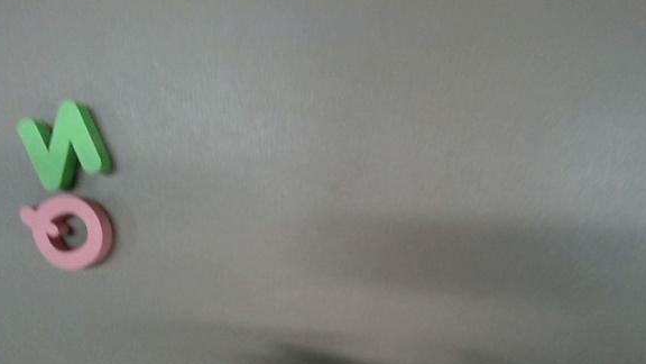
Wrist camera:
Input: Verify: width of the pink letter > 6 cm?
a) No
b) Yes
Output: a)
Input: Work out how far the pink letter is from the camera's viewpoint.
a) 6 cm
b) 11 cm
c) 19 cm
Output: c)
